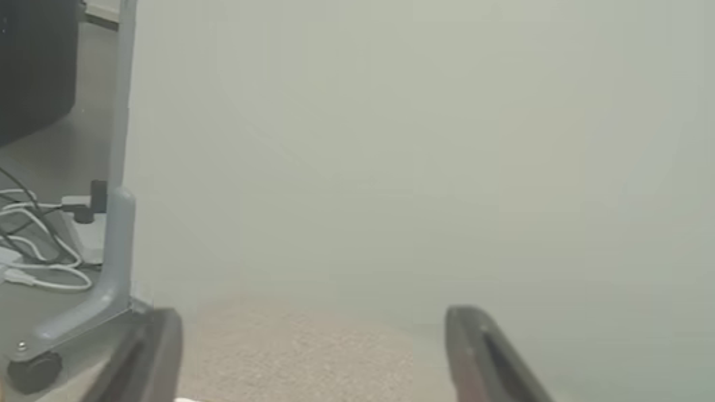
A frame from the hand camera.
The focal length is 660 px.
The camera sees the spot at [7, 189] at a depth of 139.9 centimetres.
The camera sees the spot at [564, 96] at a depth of 64.6 centimetres.
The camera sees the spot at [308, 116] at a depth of 75.5 centimetres.
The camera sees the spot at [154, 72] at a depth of 82.2 centimetres.
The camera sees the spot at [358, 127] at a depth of 73.4 centimetres.
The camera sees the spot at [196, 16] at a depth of 78.2 centimetres.
